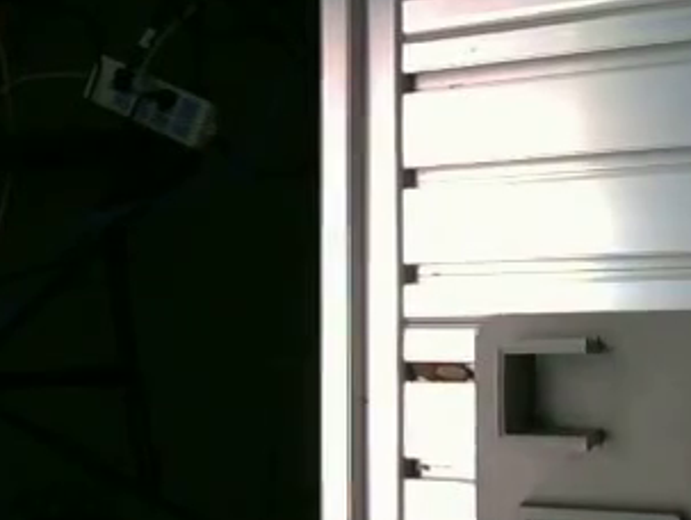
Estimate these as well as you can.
Relative to the camera, the spot at pixel x=42, y=482 sits at a depth of 1.541 metres.
Measured from the camera, the farther of the spot at pixel x=566, y=183 and the spot at pixel x=144, y=325 is the spot at pixel x=144, y=325.
The vector from the spot at pixel x=302, y=429 to the spot at pixel x=566, y=183 has a length of 1.001 metres.
Between the spot at pixel x=302, y=429 and the spot at pixel x=587, y=518, the greater distance from the camera belongs to the spot at pixel x=302, y=429.
In the comparison between the spot at pixel x=400, y=23 and the spot at pixel x=646, y=181, the closer to the camera is the spot at pixel x=646, y=181.
